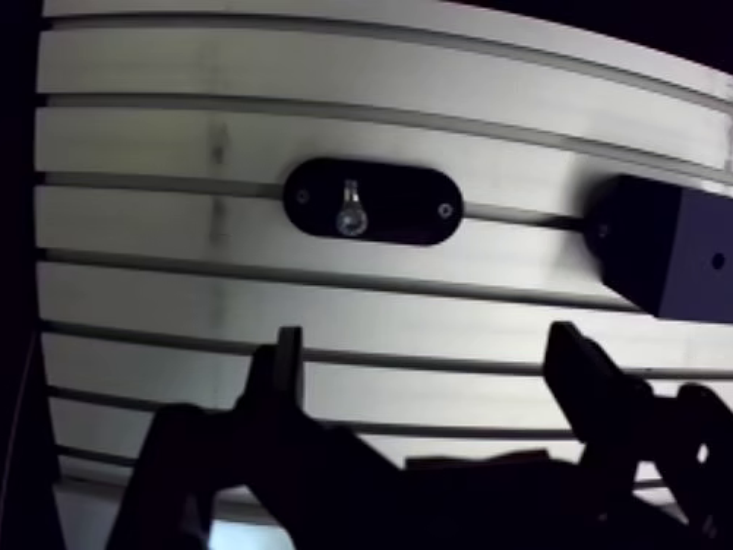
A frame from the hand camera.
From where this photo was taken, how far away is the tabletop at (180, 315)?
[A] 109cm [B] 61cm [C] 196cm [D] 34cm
[D]

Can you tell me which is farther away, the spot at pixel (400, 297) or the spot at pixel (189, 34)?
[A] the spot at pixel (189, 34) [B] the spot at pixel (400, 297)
[B]

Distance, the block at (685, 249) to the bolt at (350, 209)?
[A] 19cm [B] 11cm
[A]

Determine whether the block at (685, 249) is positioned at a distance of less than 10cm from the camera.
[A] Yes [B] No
[B]

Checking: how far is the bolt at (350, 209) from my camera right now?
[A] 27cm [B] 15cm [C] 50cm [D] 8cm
[A]

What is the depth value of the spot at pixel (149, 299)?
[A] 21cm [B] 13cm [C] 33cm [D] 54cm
[C]

